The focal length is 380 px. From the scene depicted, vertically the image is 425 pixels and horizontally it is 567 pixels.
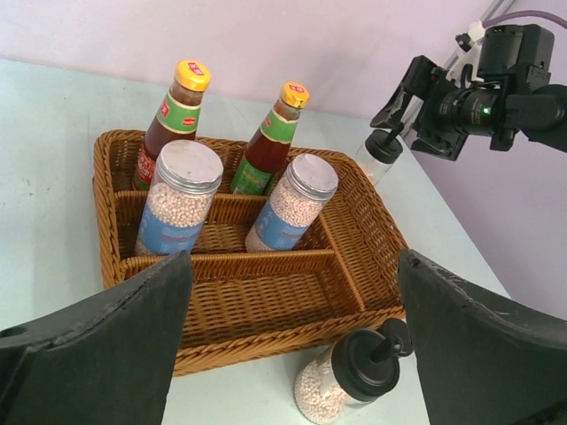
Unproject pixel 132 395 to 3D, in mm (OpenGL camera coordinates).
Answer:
(-38, -46, -96)

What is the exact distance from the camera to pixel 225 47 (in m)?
0.645

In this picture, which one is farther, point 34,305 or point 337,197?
point 337,197

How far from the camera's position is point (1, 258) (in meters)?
0.380

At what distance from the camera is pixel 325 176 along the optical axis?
1.362 feet

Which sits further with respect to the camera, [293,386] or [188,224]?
[293,386]

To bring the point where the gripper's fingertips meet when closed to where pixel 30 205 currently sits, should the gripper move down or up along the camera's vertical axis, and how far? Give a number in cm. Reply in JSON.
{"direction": "up", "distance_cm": 2.5}

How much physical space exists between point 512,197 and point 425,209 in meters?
0.176

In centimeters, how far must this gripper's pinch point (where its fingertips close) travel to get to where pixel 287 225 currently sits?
28.6

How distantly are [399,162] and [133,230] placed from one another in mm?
592

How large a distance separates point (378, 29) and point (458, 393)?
2.460 ft

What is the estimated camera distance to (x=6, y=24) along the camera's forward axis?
1.709 feet

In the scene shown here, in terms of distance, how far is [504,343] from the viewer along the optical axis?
0.234 ft

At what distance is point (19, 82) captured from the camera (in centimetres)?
53.2

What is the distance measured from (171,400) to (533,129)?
0.444 m

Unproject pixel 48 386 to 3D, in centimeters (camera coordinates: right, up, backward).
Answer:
(-3.9, -2.9, -6.4)

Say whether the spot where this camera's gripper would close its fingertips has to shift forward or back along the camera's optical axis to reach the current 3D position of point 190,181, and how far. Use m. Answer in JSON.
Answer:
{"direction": "forward", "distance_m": 0.179}

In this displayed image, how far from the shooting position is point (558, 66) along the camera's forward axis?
0.671m

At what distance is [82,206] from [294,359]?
303 millimetres

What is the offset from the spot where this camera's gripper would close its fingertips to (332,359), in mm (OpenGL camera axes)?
(42, -121, -207)

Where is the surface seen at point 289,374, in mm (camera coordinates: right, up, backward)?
(7, -180, -422)

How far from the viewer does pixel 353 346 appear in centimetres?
34.8

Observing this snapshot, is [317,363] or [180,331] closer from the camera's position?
[180,331]

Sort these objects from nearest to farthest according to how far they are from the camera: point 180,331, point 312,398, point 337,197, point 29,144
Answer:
point 180,331 < point 312,398 < point 29,144 < point 337,197

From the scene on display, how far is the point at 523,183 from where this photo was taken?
0.727 m

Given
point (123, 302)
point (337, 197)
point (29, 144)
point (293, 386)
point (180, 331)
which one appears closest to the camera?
point (123, 302)

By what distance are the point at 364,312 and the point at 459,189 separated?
0.536 metres
